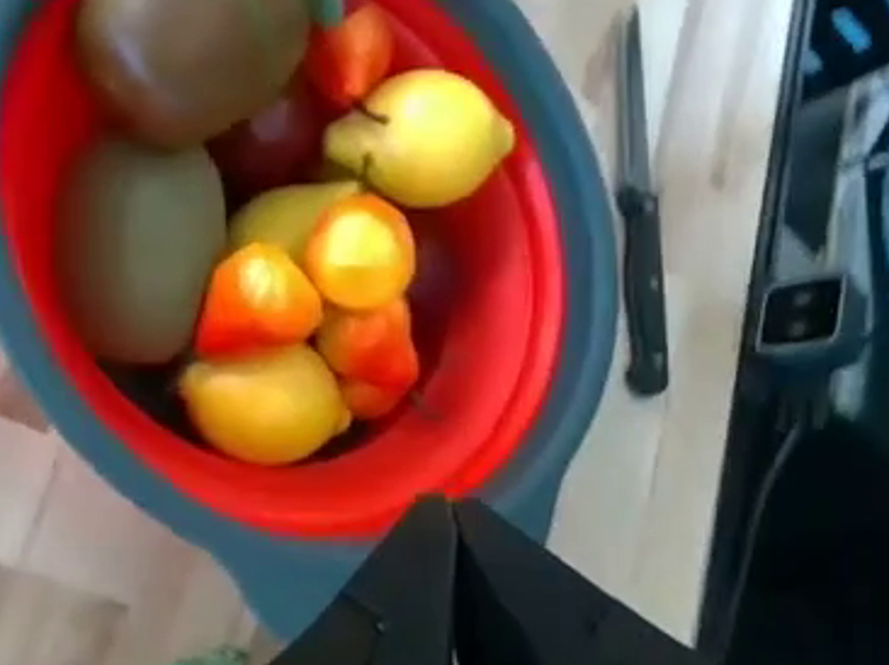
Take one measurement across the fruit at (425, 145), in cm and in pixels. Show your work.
True size ≈ 4.5 cm
Edges: (373, 93), (472, 193)
Apparent size = √((472 - 373)² + (193 - 93)²) = 141 px
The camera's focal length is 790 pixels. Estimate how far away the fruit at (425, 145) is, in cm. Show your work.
Distance from the camera = focal length · true size / apparent size = 790 · 4.5 / 141 = 25.2 cm
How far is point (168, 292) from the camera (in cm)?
21.6
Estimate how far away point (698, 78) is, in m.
0.453
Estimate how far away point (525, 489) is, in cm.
23.7
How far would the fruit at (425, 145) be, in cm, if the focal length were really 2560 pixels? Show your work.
Distance from the camera = focal length · true size / apparent size = 2560 · 4.5 / 141 = 81.7 cm
